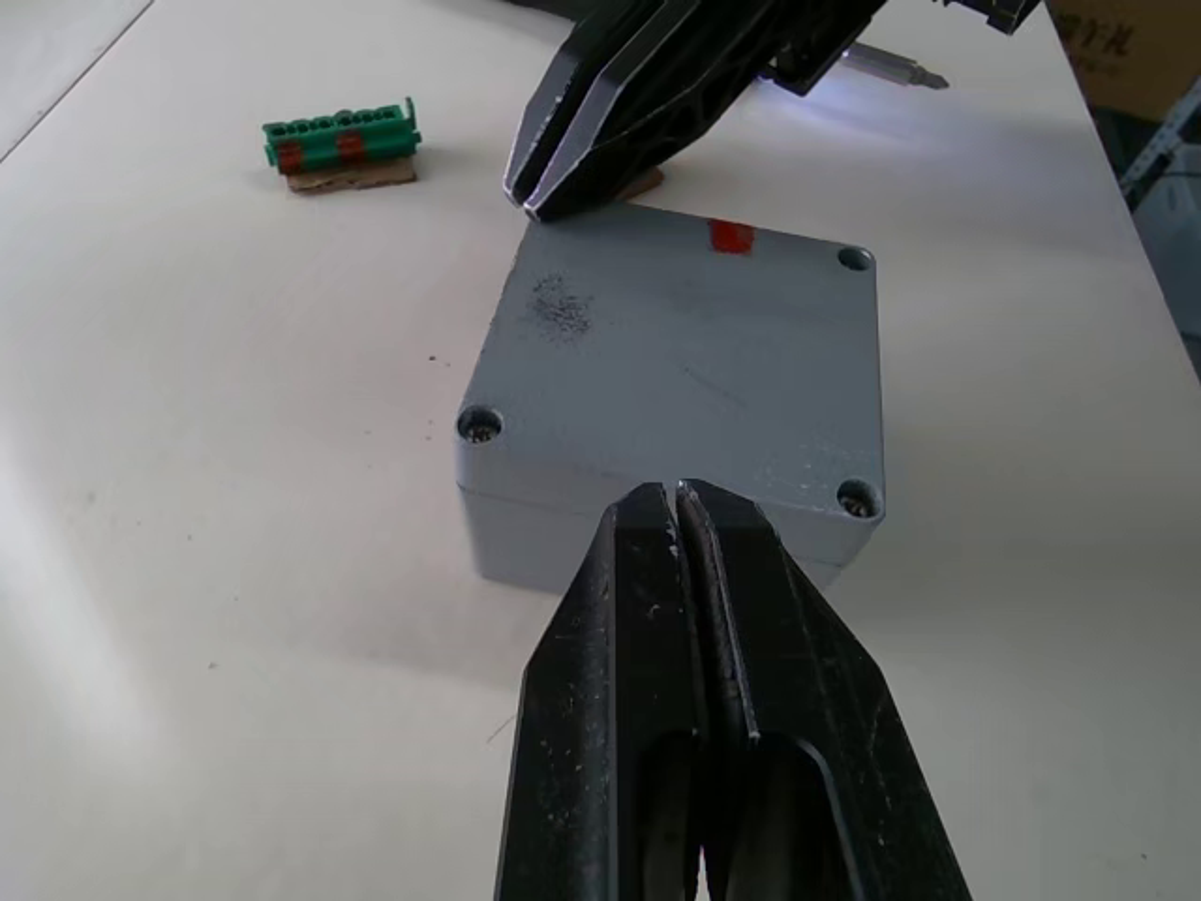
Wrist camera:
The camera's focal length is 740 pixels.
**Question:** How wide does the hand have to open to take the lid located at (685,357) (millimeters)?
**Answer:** It measures about 76 millimeters.

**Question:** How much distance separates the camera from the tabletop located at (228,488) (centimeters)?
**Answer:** I'd say 18.1 centimeters.

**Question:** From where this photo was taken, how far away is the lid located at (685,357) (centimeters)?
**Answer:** It's roughly 14.2 centimeters from the lens.

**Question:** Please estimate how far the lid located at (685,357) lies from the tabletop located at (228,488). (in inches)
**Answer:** Roughly 4.6 inches.

